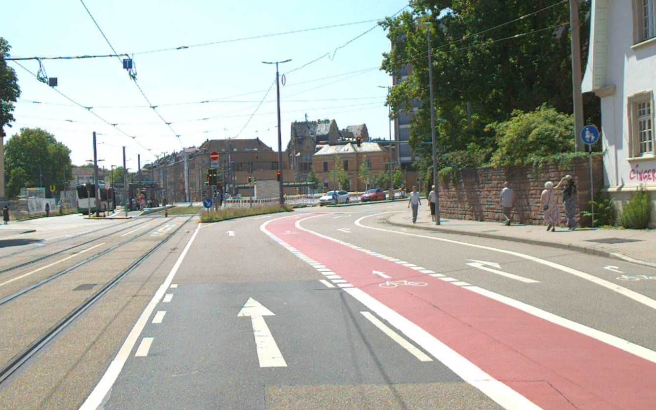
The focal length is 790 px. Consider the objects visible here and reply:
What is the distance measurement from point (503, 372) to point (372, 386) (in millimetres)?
1272

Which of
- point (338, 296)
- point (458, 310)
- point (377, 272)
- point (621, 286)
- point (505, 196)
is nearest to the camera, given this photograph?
point (458, 310)

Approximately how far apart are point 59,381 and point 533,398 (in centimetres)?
380

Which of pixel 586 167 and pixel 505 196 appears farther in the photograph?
pixel 505 196

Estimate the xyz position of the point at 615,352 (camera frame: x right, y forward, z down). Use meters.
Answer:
(2.71, 7.63, 1.32)

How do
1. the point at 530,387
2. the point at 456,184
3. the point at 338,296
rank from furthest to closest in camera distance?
the point at 456,184 > the point at 338,296 > the point at 530,387

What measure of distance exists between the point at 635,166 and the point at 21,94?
2715 centimetres

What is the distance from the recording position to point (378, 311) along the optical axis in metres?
10.2

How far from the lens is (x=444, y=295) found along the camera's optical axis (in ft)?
38.1

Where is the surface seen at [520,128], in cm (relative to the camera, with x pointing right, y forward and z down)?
(771, 3214, -293)

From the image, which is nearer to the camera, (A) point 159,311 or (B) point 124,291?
(A) point 159,311

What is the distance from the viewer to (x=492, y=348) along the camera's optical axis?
776cm

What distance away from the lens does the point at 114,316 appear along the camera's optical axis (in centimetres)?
1012

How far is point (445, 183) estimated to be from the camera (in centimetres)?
4188

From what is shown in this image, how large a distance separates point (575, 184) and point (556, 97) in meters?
9.24

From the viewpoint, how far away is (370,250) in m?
21.7

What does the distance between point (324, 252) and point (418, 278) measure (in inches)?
296

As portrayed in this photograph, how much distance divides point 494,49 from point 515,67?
1.30m

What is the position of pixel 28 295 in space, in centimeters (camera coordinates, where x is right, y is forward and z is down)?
(-492, 1280, 142)

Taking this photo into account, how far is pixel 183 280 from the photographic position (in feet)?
47.6

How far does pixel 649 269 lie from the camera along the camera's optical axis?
15.1 m

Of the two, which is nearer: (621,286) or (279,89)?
(621,286)

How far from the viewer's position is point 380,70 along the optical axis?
200 feet
